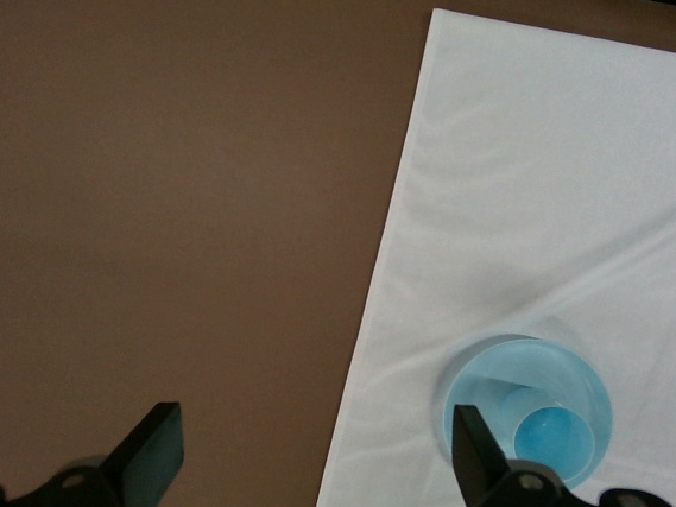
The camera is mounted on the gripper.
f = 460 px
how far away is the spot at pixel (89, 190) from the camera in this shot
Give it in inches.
around 21.6 in

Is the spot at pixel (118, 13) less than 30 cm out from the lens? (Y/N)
N

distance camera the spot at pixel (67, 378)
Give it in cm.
around 56.3 cm

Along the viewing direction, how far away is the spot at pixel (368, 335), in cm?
around 53.0 cm

